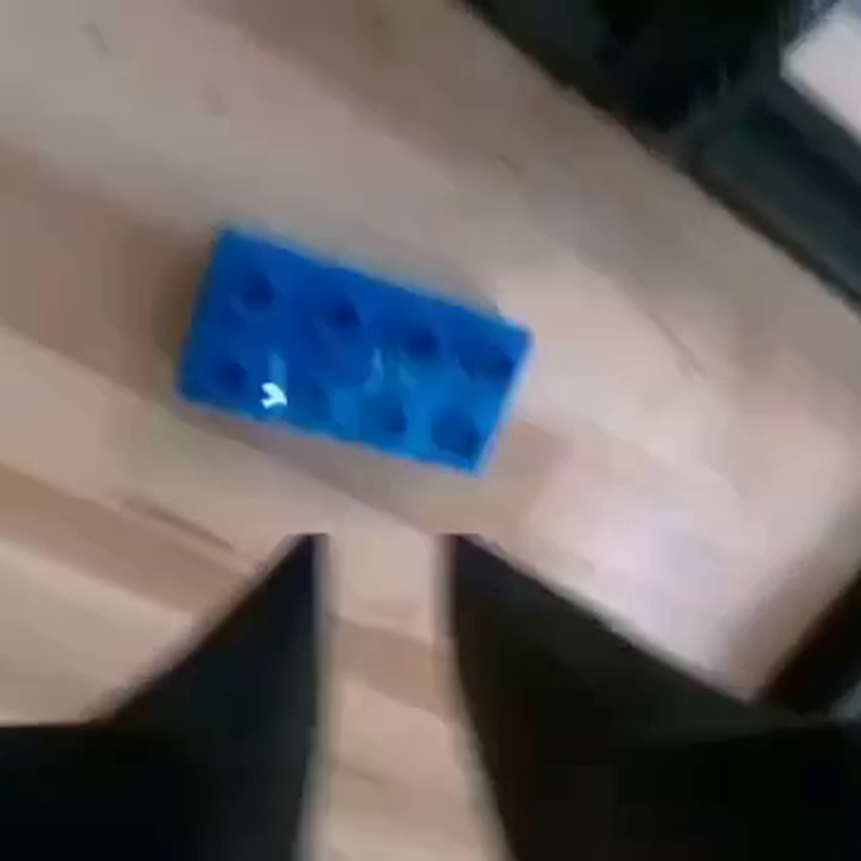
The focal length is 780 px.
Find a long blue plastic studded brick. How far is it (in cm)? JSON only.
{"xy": [331, 355], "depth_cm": 15.1}
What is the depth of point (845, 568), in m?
0.215
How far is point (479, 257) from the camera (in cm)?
16.8
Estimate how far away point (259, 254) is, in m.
0.146
